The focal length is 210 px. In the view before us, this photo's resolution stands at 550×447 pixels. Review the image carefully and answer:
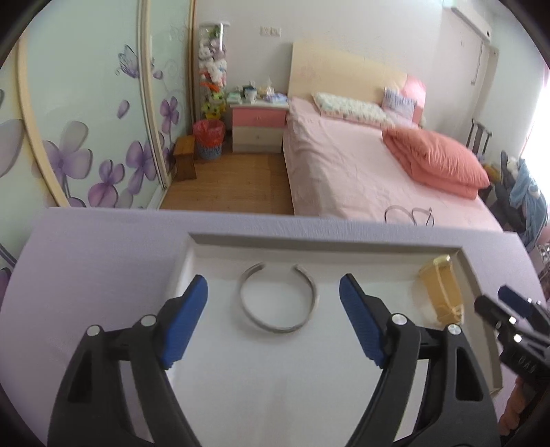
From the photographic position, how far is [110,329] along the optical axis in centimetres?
12.8

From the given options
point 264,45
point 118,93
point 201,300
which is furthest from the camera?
point 264,45

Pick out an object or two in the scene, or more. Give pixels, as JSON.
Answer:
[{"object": "bracelet", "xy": [277, 300]}]

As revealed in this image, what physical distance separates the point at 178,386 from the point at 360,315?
13.9 cm

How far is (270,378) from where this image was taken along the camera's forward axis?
12.7 centimetres

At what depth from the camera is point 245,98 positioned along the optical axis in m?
1.495

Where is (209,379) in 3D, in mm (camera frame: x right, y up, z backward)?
(-48, -116, -120)

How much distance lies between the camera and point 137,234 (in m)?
0.204

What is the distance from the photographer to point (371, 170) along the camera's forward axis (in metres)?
0.954

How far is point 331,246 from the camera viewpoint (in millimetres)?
189

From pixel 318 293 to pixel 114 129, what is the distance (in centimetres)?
106.0

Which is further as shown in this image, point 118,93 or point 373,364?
point 118,93

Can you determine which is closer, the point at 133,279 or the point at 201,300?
the point at 201,300

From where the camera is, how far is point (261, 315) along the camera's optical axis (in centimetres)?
16.2

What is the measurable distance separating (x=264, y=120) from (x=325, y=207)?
1135mm

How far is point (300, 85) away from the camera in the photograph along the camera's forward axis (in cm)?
157.0

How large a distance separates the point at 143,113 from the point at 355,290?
1.315m

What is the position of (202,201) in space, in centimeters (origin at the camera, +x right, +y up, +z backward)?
(-46.6, 14.9, -132.3)
